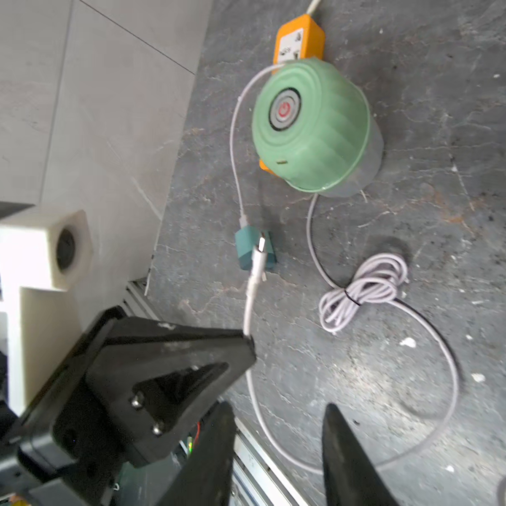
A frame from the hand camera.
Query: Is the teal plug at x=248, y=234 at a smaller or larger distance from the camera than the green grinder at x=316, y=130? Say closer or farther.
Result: farther
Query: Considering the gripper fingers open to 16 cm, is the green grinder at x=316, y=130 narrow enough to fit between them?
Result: yes
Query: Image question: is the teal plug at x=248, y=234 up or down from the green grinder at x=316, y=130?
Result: down
